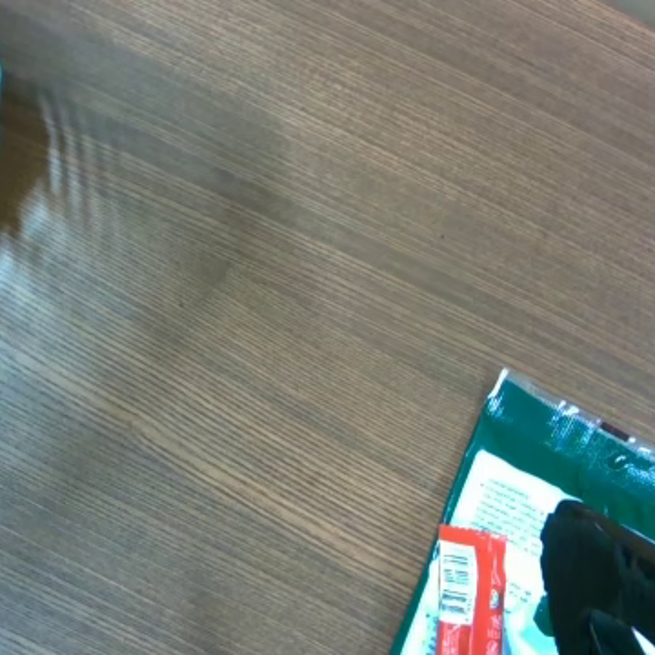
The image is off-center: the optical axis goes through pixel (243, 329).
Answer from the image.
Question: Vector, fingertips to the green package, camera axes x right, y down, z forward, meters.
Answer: (0.154, 0.030, 0.198)

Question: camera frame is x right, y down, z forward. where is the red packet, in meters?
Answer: (0.107, 0.115, 0.274)

